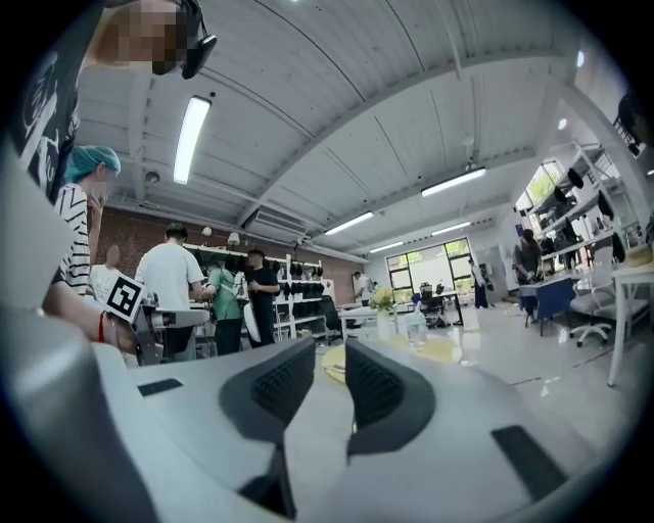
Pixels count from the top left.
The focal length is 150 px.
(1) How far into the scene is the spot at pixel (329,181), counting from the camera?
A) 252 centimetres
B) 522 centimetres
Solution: A) 252 centimetres
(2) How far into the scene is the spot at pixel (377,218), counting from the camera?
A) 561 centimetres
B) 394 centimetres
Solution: B) 394 centimetres
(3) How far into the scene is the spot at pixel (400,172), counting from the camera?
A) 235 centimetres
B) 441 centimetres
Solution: A) 235 centimetres
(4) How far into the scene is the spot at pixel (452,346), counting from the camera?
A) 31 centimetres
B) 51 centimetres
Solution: B) 51 centimetres
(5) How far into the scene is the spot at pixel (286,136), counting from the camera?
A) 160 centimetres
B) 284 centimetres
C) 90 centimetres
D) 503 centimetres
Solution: A) 160 centimetres
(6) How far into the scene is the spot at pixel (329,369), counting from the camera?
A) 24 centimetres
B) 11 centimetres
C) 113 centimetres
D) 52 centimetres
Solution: D) 52 centimetres
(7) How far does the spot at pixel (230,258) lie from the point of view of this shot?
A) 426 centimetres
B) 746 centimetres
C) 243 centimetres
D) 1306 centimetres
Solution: C) 243 centimetres
